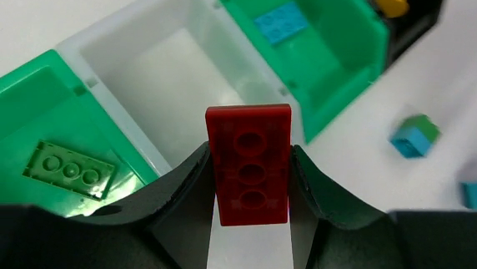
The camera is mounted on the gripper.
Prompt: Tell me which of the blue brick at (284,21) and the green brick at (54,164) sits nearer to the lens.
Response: the green brick

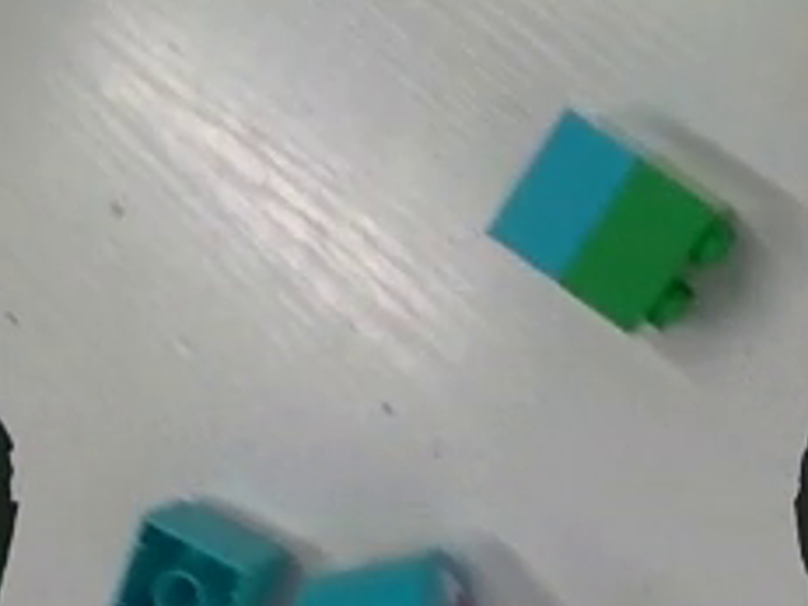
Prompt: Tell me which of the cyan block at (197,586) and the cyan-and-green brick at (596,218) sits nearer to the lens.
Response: the cyan-and-green brick

